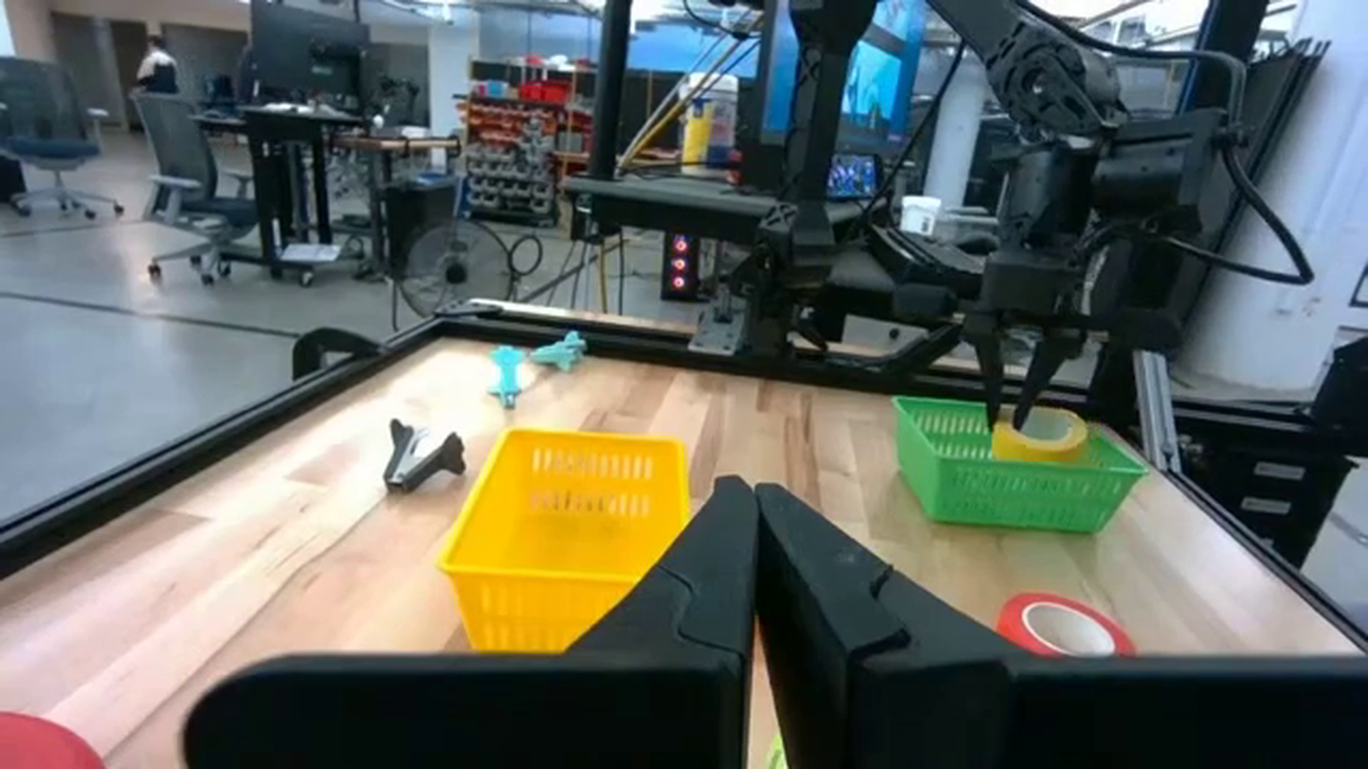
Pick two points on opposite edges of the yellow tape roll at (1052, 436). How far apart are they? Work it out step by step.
Real size: about 7.3 cm
Opposite edges: (992, 435), (1086, 435)
Size in pixels = 1086 - 992 = 94 px
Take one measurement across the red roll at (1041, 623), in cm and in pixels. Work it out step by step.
Real size: about 6.4 cm
Opposite edges: (997, 623), (1116, 623)
Size in pixels = 1116 - 997 = 119 px
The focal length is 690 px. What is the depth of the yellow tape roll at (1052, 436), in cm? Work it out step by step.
Distance = focal length * real size / size in pixels = 690 * 7.3 / 94 = 53.6 cm
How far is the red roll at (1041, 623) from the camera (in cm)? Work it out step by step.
Distance = focal length * real size / size in pixels = 690 * 6.4 / 119 = 37.1 cm
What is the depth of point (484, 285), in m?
3.32
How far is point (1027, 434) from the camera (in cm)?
52.6
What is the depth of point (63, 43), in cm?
375.2
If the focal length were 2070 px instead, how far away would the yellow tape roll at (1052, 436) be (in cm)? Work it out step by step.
Distance = focal length * real size / size in pixels = 2070 * 7.3 / 94 = 160.8 cm
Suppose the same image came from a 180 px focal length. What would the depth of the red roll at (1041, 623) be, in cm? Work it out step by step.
Distance = focal length * real size / size in pixels = 180 * 6.4 / 119 = 9.7 cm
